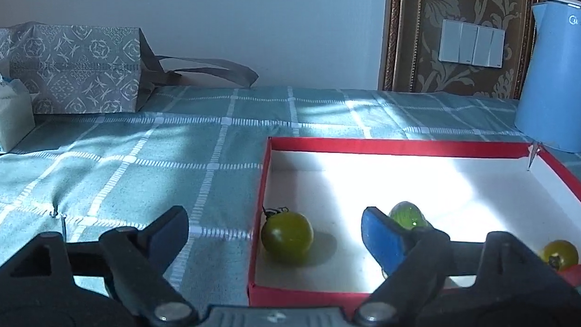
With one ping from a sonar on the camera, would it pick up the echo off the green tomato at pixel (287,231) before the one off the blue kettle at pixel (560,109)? yes
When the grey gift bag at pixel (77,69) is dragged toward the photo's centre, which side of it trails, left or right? left
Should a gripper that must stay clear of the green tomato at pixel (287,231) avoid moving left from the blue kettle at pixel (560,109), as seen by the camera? yes
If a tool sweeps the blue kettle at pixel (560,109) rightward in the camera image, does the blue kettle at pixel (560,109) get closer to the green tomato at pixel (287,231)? no
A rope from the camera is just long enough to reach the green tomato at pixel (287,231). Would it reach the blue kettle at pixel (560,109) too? no
